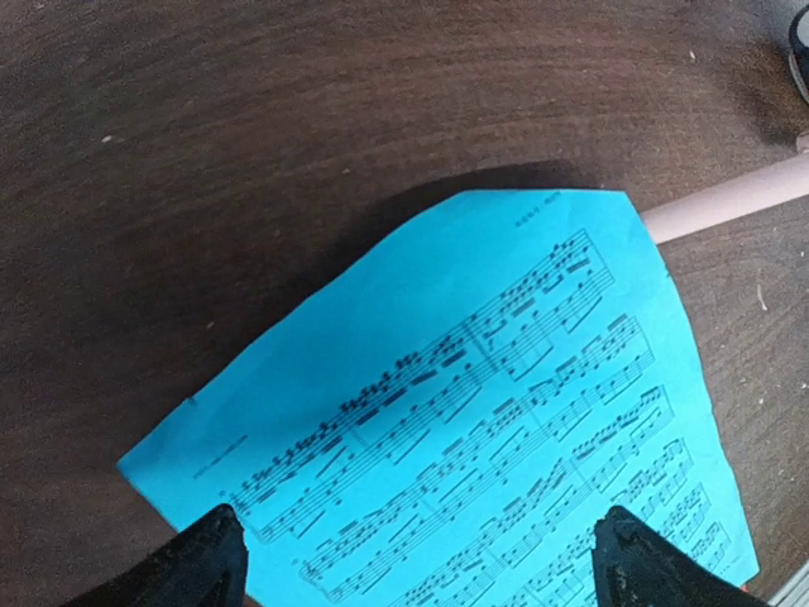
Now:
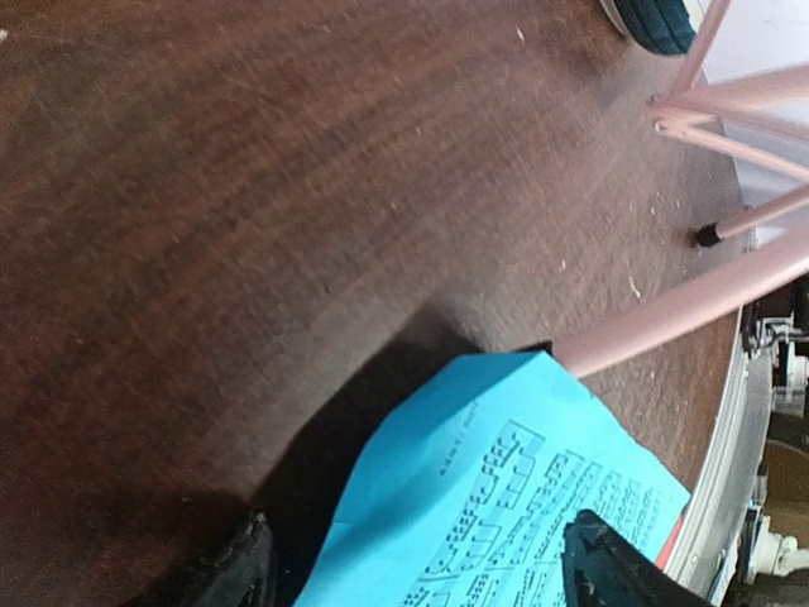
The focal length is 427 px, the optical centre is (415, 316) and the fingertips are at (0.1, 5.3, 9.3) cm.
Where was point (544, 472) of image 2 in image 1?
[608, 322]
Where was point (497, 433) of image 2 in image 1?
[571, 233]
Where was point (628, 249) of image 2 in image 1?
[763, 260]
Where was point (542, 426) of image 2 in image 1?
[612, 262]
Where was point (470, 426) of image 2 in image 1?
[550, 205]
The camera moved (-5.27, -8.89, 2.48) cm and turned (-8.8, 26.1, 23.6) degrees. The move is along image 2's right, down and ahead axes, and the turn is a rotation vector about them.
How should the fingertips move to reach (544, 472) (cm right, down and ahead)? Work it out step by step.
Same point in image 1: (608, 322)
Lens distortion: noticeable, but triangulation still works here
Corrected for the turn = (608, 322) rotated by (8.8, -26.1, -23.6) degrees = (382, 224)
Shift in y = 224 - 472 = -248 px
Pixels from centre = 224 - 316 = -92 px
Depth = (focal length * move down - pixels from centre * move ahead) / shift = (427 * (-8.89) - (-92) * 2.48) / (-248) = (-3796.03 - (-228.16)) / (-248) = -3567.87 / (-248) = 14.4 cm
Right of the camera ~ 4.7 cm
Down from the camera ~ 5.7 cm
From the fingertips = (right, down, depth) - fingertips = (4.7, 5.7, 14.4) - (0.1, 5.3, 9.3) = (4.6, 0.4, 5.1) cm
Would the fingertips close on that exact spot? no
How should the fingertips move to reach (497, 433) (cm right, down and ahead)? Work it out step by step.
Same point in image 1: (571, 233)
Lens distortion: small
Corrected for the turn = (571, 233) rotated by (8.8, -26.1, -23.6) degrees = (317, 151)
Shift in y = 151 - 433 = -282 px
Pixels from centre = 151 - 316 = -165 px
Depth = (focal length * move down - pixels from centre * move ahead) / shift = (427 * (-8.89) - (-165) * 2.48) / (-282) = (-3796.03 - (-409.2)) / (-282) = -3386.83 / (-282) = 12.0 cm
Right of the camera = (x - centre x) * depth / focal length = (497 - 415) * 12.0 / 427 = 2.3 cm
Down from the camera = (y - centre y) * depth / focal length = (433 - 316) * 12.0 / 427 = 3.3 cm
From the fingertips = (right, down, depth) - fingertips = (2.3, 3.3, 12.0) - (0.1, 5.3, 9.3) = (2.2, -2.0, 2.7) cm
Would the fingertips close on that exact spot? no
